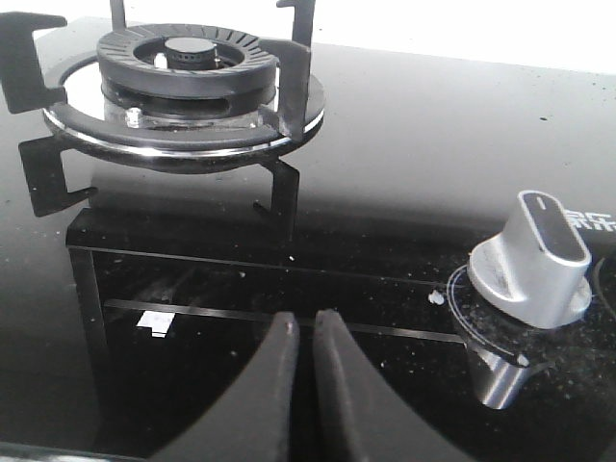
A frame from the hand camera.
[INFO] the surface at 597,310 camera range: 187 millimetres
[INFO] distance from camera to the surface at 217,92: 275 millimetres
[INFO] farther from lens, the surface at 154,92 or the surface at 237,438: the surface at 154,92
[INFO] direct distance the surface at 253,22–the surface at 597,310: 496 millimetres
